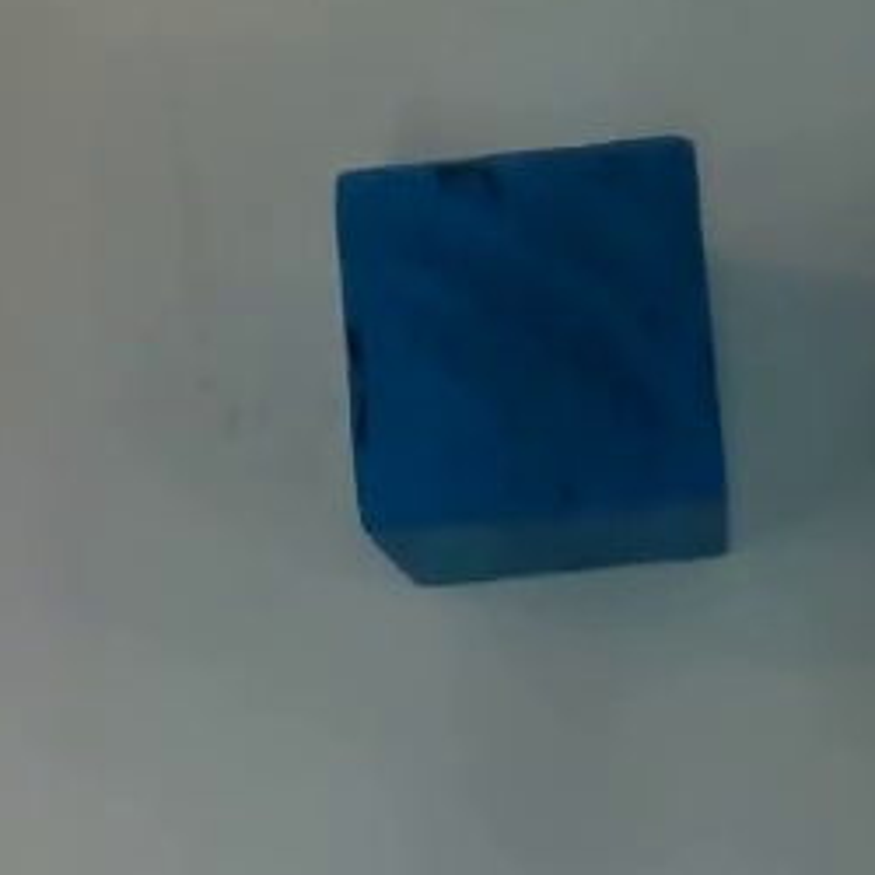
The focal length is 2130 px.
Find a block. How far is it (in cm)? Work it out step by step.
Location: (530, 299)
Edges: (353, 379), (712, 346)
Apparent size = sqrt((712 - 353)^2 + (379 - 346)^2) = 361 px
True size: about 4.9 cm
Depth = focal length * true size / apparent size = 2130 * 4.9 / 361 = 28.9 cm
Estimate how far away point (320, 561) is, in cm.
33.8
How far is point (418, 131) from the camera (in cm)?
34.5
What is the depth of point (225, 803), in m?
0.334
